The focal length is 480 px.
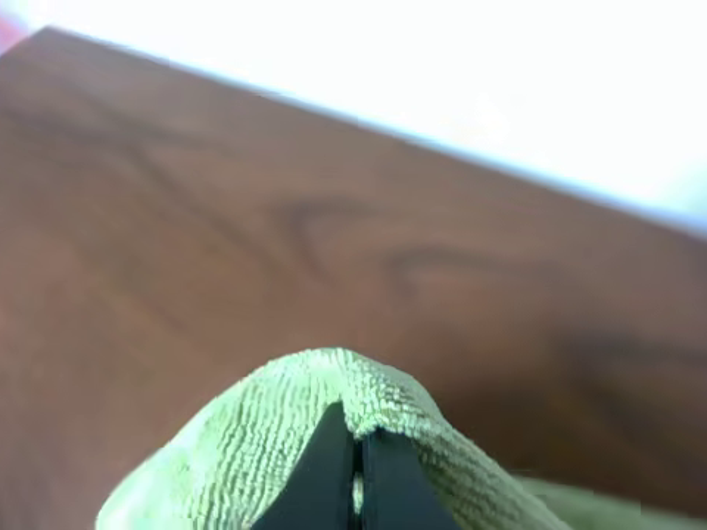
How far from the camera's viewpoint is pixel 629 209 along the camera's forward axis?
0.284 m

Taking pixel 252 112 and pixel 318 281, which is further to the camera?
pixel 252 112

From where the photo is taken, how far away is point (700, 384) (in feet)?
0.732

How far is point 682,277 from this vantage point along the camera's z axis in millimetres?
254

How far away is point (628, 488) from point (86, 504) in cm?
26.6

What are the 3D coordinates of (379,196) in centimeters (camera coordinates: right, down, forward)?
(1.8, -4.7, 33.0)

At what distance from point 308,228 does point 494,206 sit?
0.403ft

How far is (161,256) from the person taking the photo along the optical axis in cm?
33.9

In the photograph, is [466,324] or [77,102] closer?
[466,324]

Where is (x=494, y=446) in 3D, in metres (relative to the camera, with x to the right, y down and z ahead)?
(0.067, 0.086, 0.226)

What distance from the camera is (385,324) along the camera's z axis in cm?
27.4

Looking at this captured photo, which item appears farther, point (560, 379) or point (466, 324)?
point (466, 324)

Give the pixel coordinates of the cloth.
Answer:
(255, 442)

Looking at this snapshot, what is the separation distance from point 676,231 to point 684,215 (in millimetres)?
13

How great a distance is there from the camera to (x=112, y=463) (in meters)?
0.260

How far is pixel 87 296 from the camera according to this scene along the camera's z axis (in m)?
0.333

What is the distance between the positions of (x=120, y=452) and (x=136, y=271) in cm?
12.5

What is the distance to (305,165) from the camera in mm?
362
